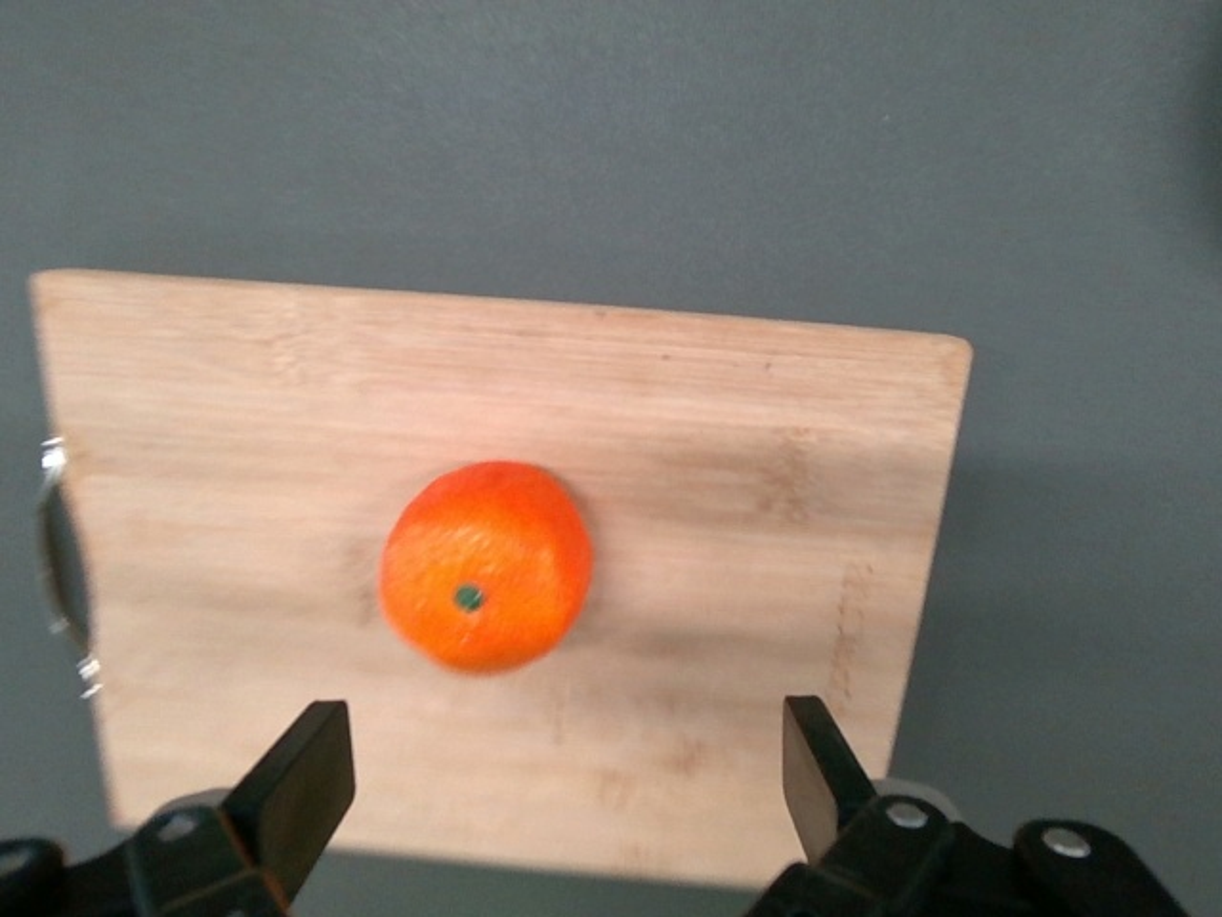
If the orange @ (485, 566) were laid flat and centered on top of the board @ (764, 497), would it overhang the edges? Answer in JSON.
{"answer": "no"}
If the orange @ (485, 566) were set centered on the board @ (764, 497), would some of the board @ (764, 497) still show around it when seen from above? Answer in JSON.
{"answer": "yes"}
